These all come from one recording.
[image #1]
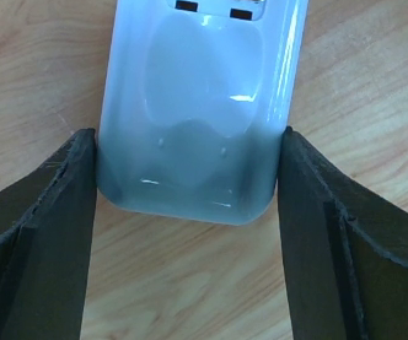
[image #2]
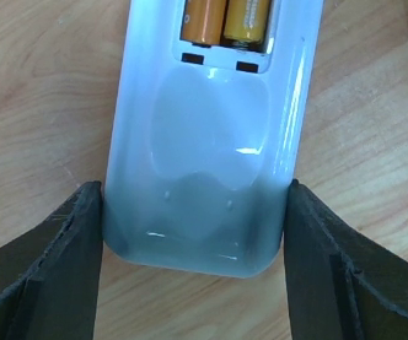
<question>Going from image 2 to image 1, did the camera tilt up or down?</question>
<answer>down</answer>
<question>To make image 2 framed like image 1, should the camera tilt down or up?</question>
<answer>down</answer>
